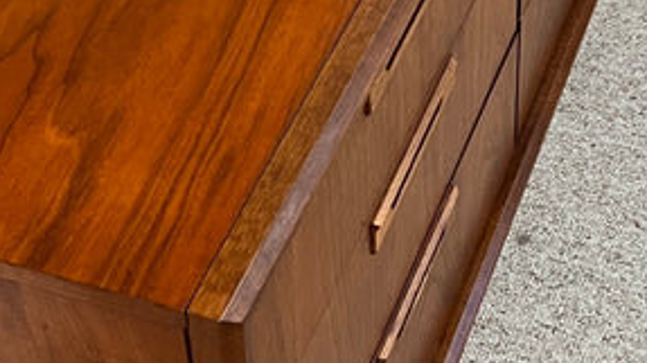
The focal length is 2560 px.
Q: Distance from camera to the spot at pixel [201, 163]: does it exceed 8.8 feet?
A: No.
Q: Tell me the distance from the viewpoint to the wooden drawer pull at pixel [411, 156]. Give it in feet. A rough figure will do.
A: Around 7 feet.
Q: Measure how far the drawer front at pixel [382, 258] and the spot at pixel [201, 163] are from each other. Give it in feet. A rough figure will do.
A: Around 1 foot.
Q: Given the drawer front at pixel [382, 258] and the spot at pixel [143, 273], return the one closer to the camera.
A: The spot at pixel [143, 273].
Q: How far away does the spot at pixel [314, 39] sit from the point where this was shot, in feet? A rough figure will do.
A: Around 7 feet.
